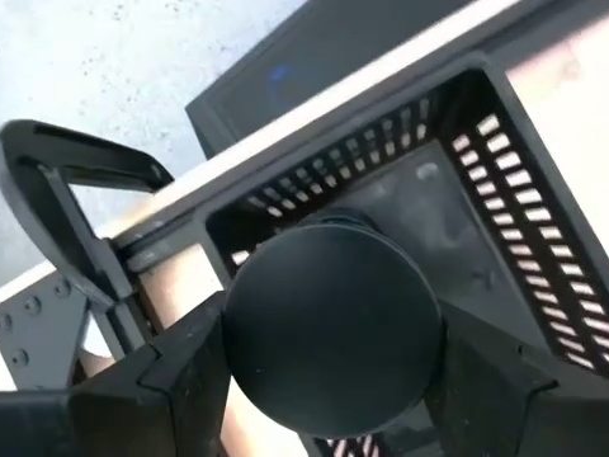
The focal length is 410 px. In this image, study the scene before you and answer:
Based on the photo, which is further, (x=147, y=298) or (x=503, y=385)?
(x=147, y=298)

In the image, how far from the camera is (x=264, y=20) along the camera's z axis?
1052 mm

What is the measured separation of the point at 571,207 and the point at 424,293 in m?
0.072

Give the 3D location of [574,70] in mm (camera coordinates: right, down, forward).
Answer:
(110, -64, 174)

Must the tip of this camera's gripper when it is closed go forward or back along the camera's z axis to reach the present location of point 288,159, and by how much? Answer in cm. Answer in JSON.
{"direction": "forward", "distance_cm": 4.3}

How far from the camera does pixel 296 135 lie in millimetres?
171

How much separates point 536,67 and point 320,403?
6.52 inches

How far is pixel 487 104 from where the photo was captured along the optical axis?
0.138 metres

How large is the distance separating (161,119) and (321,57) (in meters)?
0.712

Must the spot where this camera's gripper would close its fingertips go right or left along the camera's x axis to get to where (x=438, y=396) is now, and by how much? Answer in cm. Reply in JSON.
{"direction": "right", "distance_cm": 2.5}

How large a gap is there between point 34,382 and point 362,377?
0.621 ft

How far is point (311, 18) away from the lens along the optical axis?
0.533m

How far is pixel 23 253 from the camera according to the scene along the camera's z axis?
119.8 cm

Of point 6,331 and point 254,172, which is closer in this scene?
point 254,172

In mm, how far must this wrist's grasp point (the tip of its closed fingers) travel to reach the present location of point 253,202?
68

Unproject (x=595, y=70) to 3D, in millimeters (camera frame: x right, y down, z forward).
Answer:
(117, -64, 173)

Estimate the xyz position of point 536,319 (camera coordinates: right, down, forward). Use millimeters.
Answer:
(99, 39, 181)

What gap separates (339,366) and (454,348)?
2.3 cm

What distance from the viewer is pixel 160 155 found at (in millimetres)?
1110

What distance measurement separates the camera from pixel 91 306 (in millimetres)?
190

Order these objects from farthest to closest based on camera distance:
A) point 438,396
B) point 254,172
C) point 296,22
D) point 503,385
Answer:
point 296,22 > point 254,172 > point 438,396 > point 503,385

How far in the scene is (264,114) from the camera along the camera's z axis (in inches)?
21.74

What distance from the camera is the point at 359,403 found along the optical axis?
8.5cm

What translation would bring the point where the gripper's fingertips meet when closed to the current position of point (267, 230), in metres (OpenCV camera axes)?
(-0.021, -0.019, 0.082)

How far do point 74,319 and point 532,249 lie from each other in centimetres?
20.2

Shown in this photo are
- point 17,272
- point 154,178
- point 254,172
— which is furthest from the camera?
point 17,272

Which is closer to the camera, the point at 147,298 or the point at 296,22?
the point at 147,298
